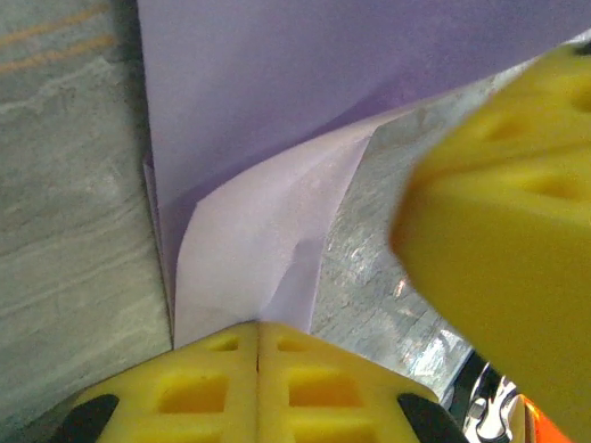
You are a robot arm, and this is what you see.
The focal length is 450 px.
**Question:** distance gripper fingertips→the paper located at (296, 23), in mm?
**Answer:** Around 64 millimetres, I'd say.

